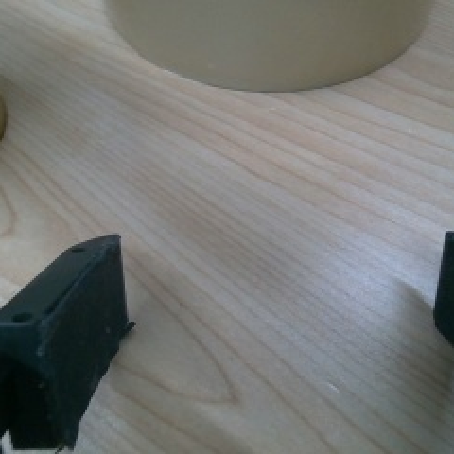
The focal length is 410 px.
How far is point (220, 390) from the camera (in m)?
0.09
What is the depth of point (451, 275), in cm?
8.4
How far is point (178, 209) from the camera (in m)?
0.12
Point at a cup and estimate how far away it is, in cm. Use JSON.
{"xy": [244, 44], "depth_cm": 12.6}
